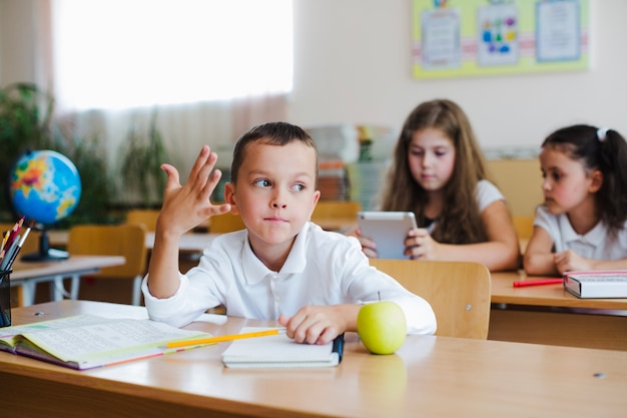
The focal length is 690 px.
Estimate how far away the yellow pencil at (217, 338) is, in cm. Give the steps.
Opposite edges: (166, 345), (282, 330)
True size across the view ≈ 19.6 cm
Size in pixels = √((282 − 166)² + (345 − 330)²) = 117 px
Depth = focal length × true size ÷ size in pixels = 690 × 19.6 ÷ 117 = 115.6 cm
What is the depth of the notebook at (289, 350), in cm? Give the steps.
Opposite edges: (222, 353), (342, 353)
True size across the view ≈ 17.6 cm
Size in pixels = 342 − 222 = 120 px
Depth = focal length × true size ÷ size in pixels = 690 × 17.6 ÷ 120 = 101.2 cm
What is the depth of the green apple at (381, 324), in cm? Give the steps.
Opposite edges: (381, 301), (381, 354)
True size across the view ≈ 8.2 cm
Size in pixels = 354 − 301 = 53 px
Depth = focal length × true size ÷ size in pixels = 690 × 8.2 ÷ 53 = 106.8 cm
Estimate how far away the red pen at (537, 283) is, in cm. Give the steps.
Opposite edges: (512, 285), (562, 280)
True size across the view ≈ 14.2 cm
Size in pixels = √((562 − 512)² + (285 − 280)²) = 50 px
Depth = focal length × true size ÷ size in pixels = 690 × 14.2 ÷ 50 = 196.0 cm
